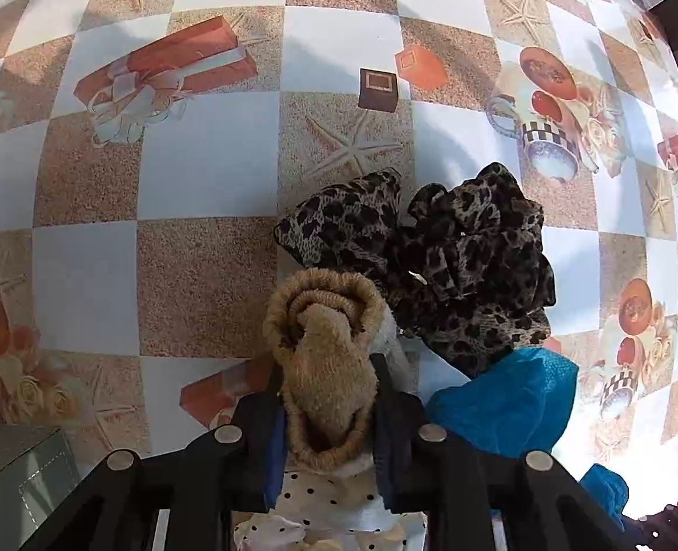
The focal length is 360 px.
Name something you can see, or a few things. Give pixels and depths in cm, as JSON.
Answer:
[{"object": "leopard scrunchie", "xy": [459, 262], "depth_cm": 13.0}, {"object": "table", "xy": [196, 180], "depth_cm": 14.9}, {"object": "dotted scrunchie", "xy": [336, 548], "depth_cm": 12.1}, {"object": "tan sock roll", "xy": [328, 344], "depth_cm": 9.3}]

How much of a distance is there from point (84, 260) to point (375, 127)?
0.506ft

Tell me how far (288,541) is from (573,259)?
0.216m

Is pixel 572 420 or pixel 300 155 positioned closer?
pixel 300 155

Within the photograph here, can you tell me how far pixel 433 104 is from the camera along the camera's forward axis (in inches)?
6.61

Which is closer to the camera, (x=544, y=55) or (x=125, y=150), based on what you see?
(x=125, y=150)

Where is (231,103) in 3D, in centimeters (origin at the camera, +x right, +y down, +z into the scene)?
(-5.1, -8.2, 15.2)

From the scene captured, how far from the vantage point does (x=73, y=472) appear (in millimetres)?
129

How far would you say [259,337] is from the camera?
6.02 inches

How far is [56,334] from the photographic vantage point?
0.446 feet

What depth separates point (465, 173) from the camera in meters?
0.170

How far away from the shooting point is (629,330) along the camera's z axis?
191mm

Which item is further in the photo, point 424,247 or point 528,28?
point 528,28

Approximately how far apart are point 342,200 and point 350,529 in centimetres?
12.5

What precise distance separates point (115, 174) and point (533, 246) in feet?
0.623

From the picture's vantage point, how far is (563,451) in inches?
7.11

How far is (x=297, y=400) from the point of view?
9.1 cm

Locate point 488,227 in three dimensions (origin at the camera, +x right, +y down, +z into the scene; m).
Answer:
(0.059, -0.019, 0.132)
